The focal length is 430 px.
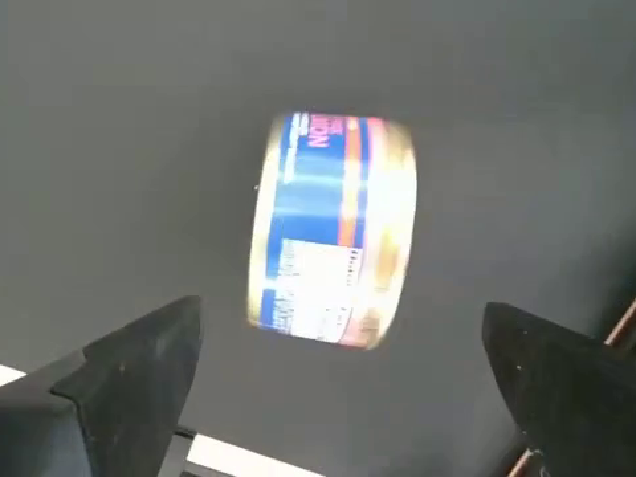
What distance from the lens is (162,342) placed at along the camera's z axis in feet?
0.266

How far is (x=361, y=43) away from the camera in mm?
185

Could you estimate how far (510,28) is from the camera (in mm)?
190

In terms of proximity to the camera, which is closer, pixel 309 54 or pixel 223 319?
pixel 309 54

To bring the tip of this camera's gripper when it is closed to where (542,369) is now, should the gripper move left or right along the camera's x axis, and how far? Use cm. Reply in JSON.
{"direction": "right", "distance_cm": 3.6}

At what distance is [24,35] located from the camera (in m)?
0.169

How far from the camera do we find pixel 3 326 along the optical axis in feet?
0.654

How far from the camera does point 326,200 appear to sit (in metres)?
0.121

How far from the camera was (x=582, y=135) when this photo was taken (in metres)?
0.206

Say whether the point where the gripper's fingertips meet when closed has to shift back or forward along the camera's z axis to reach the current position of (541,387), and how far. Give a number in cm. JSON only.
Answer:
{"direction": "back", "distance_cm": 2.5}

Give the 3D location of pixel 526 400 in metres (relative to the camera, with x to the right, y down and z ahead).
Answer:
(0.043, 0.034, 0.090)

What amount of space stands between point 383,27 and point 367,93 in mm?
28

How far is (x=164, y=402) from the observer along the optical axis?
84mm

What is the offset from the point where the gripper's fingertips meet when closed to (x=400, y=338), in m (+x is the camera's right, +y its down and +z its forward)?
(0.035, 0.033, 0.115)

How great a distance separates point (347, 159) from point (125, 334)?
0.245 feet

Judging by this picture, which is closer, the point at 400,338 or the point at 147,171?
the point at 147,171

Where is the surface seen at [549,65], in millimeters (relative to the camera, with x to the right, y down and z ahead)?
(105, -78, 196)

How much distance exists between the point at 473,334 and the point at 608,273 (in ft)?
0.254

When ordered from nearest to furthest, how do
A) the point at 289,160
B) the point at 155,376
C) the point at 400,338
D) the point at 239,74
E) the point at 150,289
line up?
the point at 155,376 → the point at 289,160 → the point at 239,74 → the point at 150,289 → the point at 400,338

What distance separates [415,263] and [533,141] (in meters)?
0.080

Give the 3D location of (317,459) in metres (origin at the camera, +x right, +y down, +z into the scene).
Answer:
(-0.001, 0.124, 0.239)

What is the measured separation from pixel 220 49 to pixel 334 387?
6.83 inches

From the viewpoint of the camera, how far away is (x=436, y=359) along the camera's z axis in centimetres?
23.0

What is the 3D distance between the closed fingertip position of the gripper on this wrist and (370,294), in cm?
1.8

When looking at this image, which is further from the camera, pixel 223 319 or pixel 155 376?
pixel 223 319

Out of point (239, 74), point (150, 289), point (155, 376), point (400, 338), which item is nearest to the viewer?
point (155, 376)

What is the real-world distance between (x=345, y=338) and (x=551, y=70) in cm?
15.8
